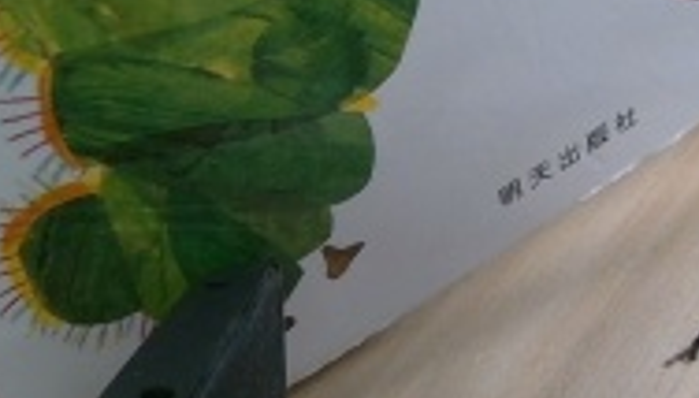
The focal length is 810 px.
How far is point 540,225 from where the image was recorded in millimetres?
149

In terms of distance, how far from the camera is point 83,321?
91 mm

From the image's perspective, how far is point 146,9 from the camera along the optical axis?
0.080m

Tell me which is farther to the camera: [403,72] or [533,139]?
[533,139]

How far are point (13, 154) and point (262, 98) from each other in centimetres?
2.5

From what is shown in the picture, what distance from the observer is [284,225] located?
100mm

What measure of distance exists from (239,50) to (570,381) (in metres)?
0.083

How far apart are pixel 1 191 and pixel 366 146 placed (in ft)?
0.166

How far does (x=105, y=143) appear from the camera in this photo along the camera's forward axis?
0.084 metres

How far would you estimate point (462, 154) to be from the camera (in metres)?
0.127

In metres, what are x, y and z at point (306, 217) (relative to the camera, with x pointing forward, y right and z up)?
(0.107, -0.005, -0.003)

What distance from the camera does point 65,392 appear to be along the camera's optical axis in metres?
0.094

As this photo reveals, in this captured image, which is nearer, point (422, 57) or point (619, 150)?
point (422, 57)

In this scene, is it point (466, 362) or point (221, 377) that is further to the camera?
point (466, 362)

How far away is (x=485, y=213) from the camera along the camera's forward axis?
0.137m

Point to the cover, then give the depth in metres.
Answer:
(206, 61), 0.084 metres

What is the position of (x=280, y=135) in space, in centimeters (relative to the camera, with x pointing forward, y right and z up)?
(9.7, -0.8, 0.7)

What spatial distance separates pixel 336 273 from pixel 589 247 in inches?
2.11
